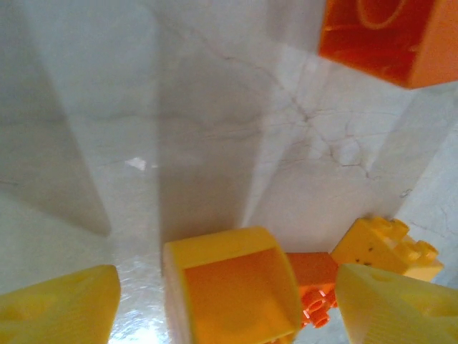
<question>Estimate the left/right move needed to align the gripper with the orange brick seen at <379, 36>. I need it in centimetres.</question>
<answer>3.4 right</answer>
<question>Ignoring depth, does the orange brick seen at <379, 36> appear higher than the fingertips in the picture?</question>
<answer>yes</answer>
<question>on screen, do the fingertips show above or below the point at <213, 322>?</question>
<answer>above</answer>
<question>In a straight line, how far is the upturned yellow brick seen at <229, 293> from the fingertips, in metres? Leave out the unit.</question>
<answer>0.014</answer>
